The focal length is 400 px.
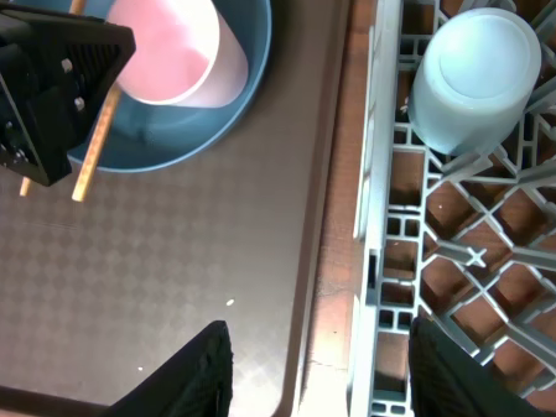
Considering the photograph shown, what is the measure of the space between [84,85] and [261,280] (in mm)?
178

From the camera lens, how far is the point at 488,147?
0.815 feet

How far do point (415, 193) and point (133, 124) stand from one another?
9.12 inches

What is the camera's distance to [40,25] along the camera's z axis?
0.602 ft

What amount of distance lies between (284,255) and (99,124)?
0.526 ft

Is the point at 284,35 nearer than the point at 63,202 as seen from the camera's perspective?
Yes

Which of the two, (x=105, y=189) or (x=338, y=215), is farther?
(x=105, y=189)

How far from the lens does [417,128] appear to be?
26.6 cm

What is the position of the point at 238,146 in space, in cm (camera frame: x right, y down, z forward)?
(-3.1, -4.9, 32.3)

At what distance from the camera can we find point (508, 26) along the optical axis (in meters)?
0.192

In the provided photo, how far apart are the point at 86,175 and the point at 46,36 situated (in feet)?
0.377

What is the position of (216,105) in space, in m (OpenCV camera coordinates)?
(-0.046, -0.077, 0.307)

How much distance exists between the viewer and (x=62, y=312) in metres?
0.345

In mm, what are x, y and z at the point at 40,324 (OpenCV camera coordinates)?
(-196, 97, 349)

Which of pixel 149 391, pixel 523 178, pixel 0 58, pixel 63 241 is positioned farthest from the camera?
pixel 63 241

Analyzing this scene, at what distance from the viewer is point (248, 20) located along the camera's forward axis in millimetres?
310

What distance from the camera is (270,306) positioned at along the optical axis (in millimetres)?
313

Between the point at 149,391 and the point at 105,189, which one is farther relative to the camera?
the point at 105,189

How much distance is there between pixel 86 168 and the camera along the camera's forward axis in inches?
11.16

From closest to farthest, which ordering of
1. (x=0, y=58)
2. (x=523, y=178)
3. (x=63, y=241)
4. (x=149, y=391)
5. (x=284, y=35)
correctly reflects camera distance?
(x=149, y=391), (x=0, y=58), (x=523, y=178), (x=284, y=35), (x=63, y=241)

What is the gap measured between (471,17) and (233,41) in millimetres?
148

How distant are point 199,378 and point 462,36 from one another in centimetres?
20.4

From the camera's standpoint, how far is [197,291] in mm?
324
